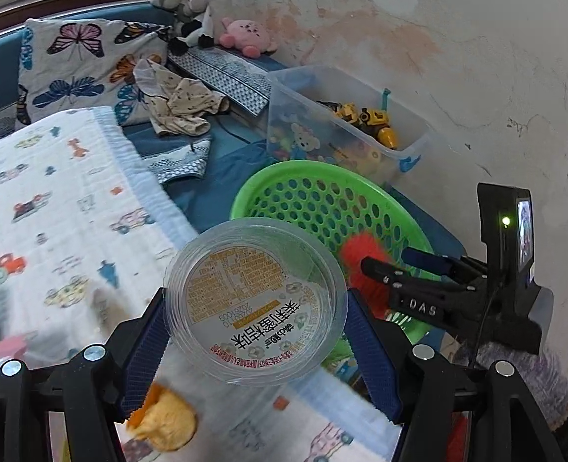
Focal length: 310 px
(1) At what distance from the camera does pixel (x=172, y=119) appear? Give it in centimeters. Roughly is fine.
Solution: Close to 89 centimeters.
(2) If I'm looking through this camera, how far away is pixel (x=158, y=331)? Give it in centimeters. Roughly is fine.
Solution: The depth is 9 centimeters.
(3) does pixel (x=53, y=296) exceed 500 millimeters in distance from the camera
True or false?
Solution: false
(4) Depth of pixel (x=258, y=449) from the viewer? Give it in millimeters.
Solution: The camera is 189 millimeters from pixel (x=258, y=449).
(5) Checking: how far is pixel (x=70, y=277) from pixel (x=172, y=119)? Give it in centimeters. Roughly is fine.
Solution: Roughly 79 centimeters.
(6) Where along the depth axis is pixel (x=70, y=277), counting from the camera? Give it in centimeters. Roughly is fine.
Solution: Approximately 23 centimeters.
